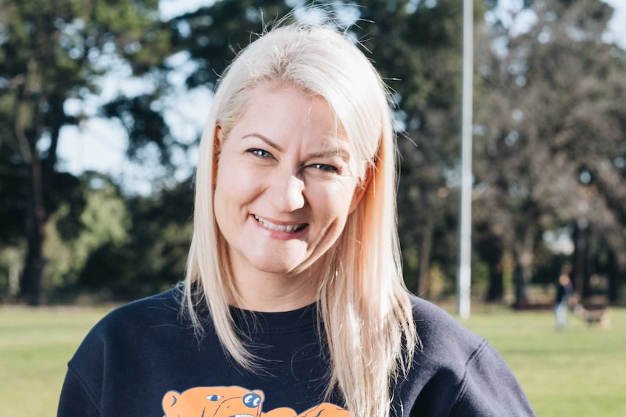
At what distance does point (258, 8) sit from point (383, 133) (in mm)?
36757

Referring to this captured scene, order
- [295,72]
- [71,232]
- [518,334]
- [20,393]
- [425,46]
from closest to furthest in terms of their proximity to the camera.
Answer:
1. [295,72]
2. [20,393]
3. [518,334]
4. [425,46]
5. [71,232]

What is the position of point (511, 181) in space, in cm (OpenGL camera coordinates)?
(935, 127, -3959)

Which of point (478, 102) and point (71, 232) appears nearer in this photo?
point (478, 102)

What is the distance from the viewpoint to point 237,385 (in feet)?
6.79

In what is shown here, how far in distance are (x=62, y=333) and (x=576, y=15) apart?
3124 centimetres

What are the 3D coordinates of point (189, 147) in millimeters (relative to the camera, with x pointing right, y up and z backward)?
(-5935, 2941, -40531)

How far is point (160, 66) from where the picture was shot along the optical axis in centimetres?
4100

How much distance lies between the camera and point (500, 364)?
2.08 m

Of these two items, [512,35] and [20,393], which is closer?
[20,393]

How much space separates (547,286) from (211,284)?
67.6m

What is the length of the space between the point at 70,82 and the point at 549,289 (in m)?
42.4

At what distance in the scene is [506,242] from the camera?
40031 millimetres

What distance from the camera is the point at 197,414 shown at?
2027mm

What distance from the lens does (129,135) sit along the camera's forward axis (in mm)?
40219

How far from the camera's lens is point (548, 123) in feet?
135

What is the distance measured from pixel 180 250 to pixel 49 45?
46.8 ft

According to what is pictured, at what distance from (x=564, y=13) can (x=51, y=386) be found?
3694cm

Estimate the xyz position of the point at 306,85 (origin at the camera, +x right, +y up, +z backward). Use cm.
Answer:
(-2, 29, -199)

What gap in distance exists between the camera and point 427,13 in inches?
1474

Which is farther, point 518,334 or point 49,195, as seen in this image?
point 49,195

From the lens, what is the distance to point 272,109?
6.63ft

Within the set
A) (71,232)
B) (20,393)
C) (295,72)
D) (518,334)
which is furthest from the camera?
(71,232)
